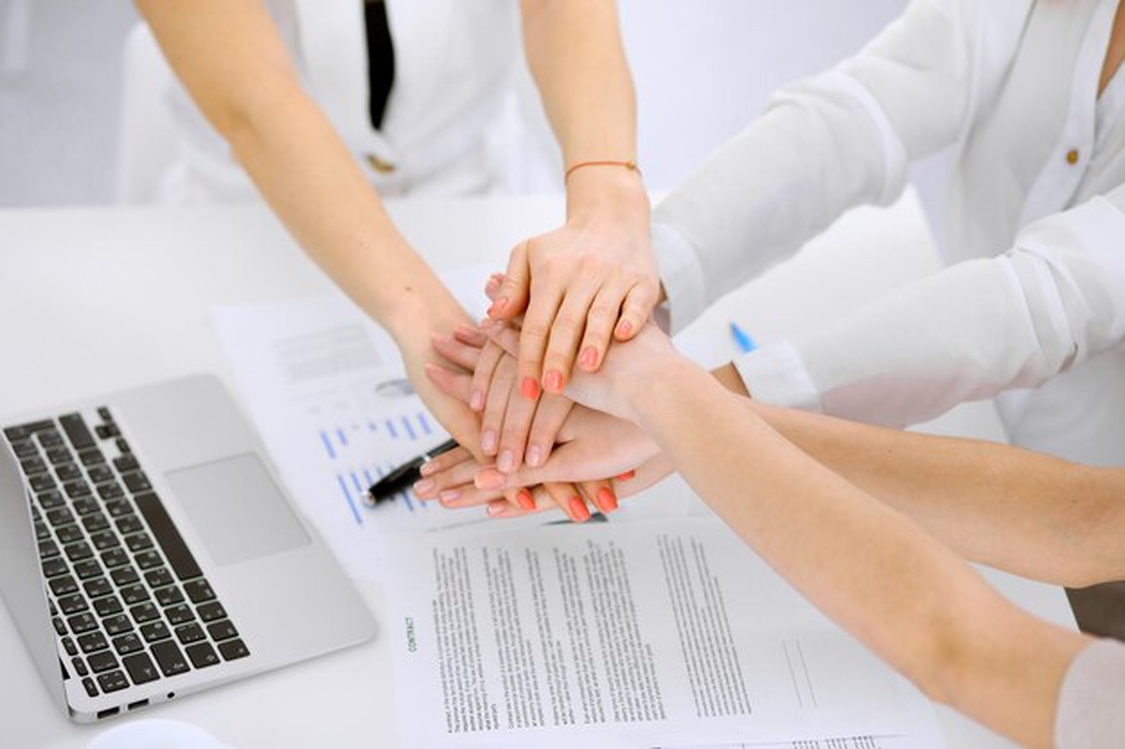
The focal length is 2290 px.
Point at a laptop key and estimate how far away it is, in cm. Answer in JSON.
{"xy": [168, 536], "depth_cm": 159.3}
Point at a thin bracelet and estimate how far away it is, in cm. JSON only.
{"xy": [601, 164], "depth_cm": 180.0}
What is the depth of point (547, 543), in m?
1.62
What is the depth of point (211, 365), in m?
1.76
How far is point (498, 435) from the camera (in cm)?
164.0
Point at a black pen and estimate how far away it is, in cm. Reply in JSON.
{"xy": [403, 475], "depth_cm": 165.8}
